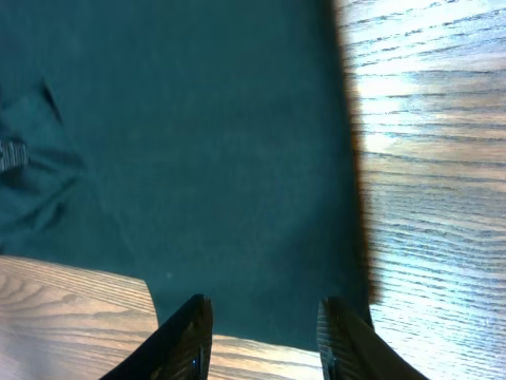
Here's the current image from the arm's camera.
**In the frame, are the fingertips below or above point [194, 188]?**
The fingertips appear below point [194, 188] in the frame.

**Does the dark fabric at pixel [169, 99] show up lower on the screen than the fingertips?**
No.

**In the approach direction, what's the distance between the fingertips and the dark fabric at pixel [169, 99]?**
0.124 m or so.

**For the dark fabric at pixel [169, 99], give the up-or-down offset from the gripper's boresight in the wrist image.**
Looks like 0.037 m up.

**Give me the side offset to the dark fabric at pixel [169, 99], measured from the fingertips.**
Just about 0.054 m left.

